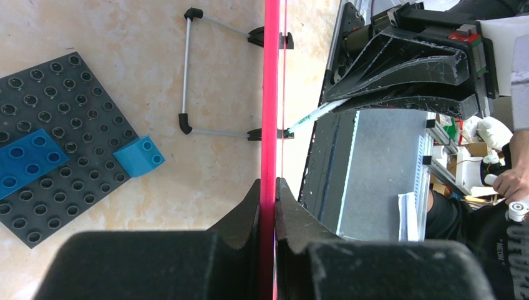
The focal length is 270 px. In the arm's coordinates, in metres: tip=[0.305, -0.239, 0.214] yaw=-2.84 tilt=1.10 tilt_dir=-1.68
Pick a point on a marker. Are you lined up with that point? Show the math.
Marker: at (324, 109)
Spot straight below the gripper: (158, 178)
Offset right in the picture ≈ 0.115 m
Offset up in the picture ≈ 0.071 m
Picture right, in the arm's axes = (cos(yaw), sin(yaw)) = (cos(-2.84), sin(-2.84)) = (-0.955, -0.297)
Picture up, in the arm's axes = (-sin(yaw), cos(yaw)) = (0.297, -0.955)
Move = offset right * picture right + offset up * picture up = 0.115 * (-0.955, -0.297) + 0.071 * (0.297, -0.955) = (-0.089, -0.102) m
Target = tip + move = (0.305, -0.239) + (-0.089, -0.102) = (0.216, -0.341) m
Distance to move = sqrt((-0.089)^2 + (-0.102)^2) = 0.135 m
Lined up (within 0.02 m)? 0.135 >= 0.02, so no
